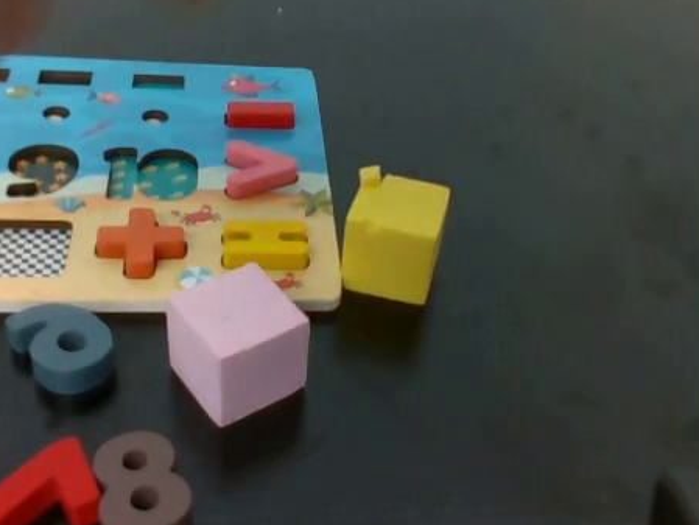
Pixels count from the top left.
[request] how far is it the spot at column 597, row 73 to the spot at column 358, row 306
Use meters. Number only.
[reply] 0.228
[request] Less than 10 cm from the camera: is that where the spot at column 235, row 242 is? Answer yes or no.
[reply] No.
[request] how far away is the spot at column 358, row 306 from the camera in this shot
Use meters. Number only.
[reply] 0.325
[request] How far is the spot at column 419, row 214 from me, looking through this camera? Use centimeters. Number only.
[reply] 32.2
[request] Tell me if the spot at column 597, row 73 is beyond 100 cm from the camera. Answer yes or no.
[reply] No.
